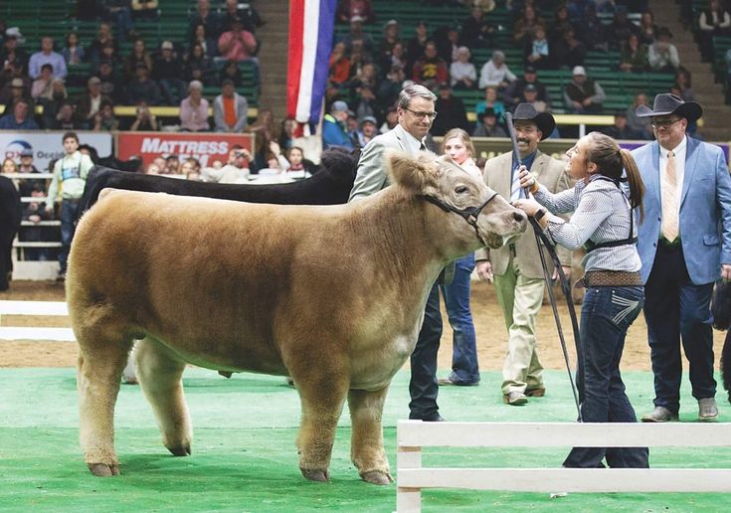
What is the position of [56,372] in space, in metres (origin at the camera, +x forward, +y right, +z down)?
(11.70, -2.83, 1.06)

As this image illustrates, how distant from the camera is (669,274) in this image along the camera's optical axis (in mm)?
9336

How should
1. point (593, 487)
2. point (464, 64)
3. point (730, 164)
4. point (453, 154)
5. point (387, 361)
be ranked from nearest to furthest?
point (593, 487)
point (387, 361)
point (453, 154)
point (730, 164)
point (464, 64)

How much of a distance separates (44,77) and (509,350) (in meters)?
16.4

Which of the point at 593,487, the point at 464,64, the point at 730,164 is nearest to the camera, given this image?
the point at 593,487

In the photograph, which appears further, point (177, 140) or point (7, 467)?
point (177, 140)

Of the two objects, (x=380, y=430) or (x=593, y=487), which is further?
(x=380, y=430)

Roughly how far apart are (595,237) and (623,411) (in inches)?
40.0

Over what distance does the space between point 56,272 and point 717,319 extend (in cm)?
1255

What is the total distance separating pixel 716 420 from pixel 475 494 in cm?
330

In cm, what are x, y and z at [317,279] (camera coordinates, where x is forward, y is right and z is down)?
(684, -26, 13)

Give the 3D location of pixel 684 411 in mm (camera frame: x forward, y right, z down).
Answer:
(9898, 2471, 1197)

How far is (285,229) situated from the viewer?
7047mm

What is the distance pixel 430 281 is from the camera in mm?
7070

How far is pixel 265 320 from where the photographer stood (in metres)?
6.95

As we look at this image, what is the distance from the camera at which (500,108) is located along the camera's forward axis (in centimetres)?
2300

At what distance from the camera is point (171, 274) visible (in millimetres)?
7090

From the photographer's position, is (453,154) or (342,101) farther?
(342,101)

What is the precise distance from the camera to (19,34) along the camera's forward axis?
26656 mm

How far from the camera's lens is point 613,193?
23.1ft

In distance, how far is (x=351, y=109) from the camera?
23672mm

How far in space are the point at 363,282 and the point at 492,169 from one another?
391 centimetres

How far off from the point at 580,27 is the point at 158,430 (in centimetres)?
2005
